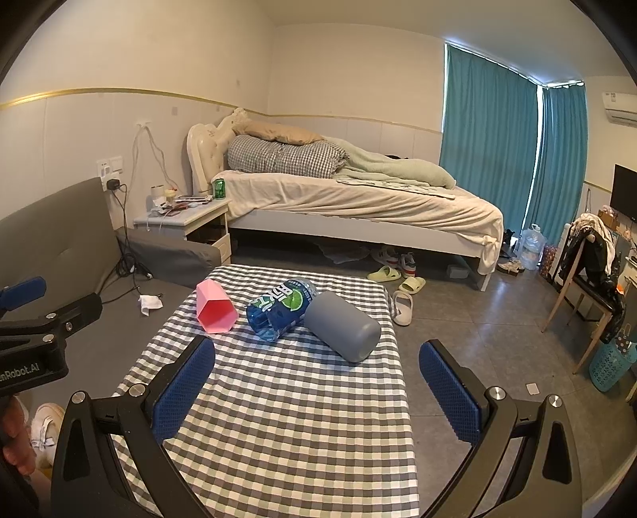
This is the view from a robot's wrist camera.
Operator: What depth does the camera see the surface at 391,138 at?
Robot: 2476 mm or so.
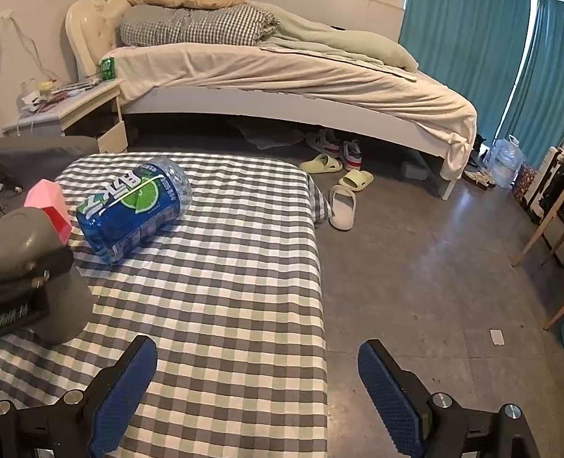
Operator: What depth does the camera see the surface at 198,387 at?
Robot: 173 mm or so.
